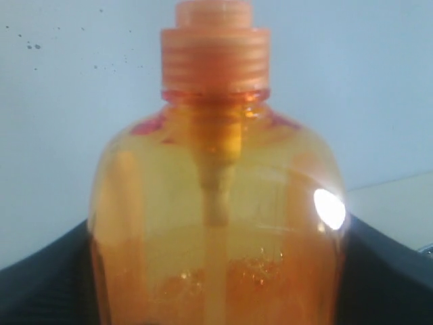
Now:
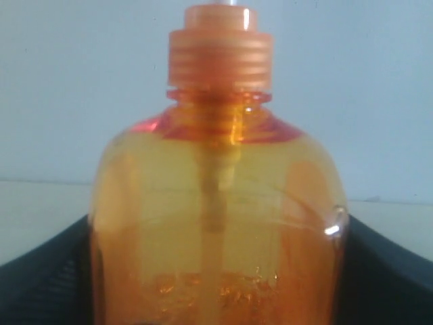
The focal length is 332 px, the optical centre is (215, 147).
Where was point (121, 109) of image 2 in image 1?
[33, 192]
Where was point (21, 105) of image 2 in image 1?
out of view
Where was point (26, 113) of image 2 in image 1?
out of view
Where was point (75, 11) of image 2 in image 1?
out of view
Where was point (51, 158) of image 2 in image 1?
out of view
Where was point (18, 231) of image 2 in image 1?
out of view
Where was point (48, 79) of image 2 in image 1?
out of view
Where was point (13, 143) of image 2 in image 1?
out of view
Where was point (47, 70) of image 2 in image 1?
out of view
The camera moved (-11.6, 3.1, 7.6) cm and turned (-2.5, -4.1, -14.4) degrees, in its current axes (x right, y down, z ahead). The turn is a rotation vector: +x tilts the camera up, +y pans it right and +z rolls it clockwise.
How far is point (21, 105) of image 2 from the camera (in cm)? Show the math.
Match in image 1: out of view, so can't triangulate
Depth by eye ≈ 45.0 cm
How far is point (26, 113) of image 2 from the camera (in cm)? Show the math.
Match in image 1: out of view, so can't triangulate
Depth by eye ≈ 45.4 cm
